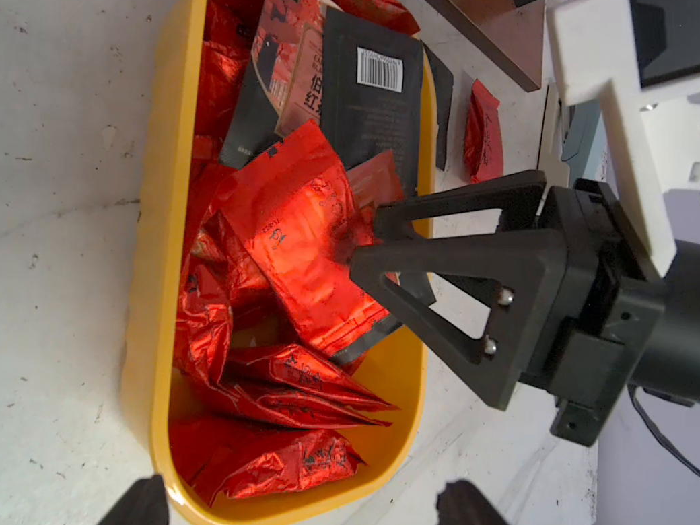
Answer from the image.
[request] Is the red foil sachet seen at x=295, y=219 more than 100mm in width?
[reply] No
